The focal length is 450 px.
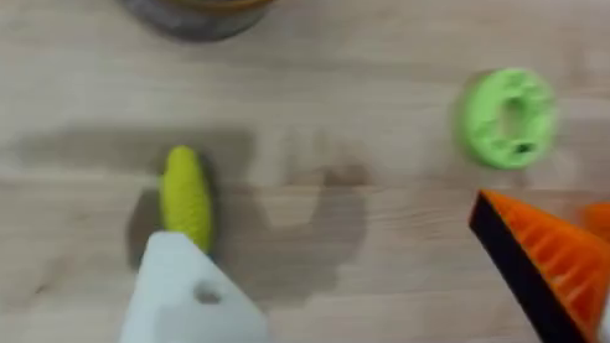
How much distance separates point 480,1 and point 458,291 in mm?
266

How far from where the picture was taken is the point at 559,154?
46.6cm

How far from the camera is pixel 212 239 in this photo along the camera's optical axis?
1.138 ft

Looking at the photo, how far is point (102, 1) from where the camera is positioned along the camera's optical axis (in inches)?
12.66

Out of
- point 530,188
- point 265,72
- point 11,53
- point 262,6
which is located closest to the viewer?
point 262,6

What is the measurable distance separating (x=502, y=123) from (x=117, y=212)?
348 mm

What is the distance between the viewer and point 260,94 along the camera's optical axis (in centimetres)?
36.2

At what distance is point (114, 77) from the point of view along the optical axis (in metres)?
0.324

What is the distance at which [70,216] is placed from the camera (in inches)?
12.28

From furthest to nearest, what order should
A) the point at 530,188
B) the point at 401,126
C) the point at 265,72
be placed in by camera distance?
the point at 530,188 > the point at 401,126 > the point at 265,72

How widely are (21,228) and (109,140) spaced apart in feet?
0.282

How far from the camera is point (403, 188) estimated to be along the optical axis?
40.5 cm

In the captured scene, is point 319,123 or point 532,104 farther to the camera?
point 532,104

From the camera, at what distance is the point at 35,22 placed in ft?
1.006

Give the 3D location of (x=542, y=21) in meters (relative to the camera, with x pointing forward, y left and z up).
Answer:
(0.456, -0.226, 0.143)

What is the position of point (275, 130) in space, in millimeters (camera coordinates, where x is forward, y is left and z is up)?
(366, 24, 33)

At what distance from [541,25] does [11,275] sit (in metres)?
0.504

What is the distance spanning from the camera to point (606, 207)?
46.1cm

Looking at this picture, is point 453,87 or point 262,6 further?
point 453,87

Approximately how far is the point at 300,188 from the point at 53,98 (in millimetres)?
197

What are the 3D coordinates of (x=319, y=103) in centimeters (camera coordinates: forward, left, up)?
(37.9, -1.1, 5.6)

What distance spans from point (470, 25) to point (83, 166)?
35.4cm

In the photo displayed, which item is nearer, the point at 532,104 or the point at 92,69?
the point at 92,69
